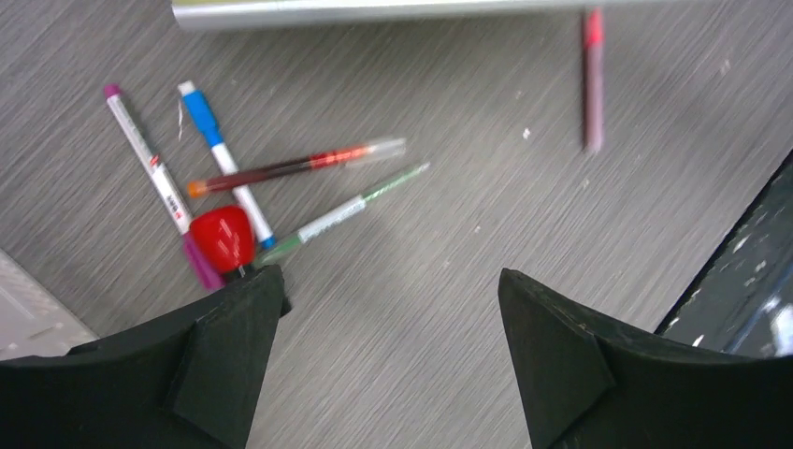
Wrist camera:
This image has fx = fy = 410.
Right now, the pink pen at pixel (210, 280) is 16cm from the gripper tips.
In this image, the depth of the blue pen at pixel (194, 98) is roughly 25cm.
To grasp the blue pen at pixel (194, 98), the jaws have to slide left.
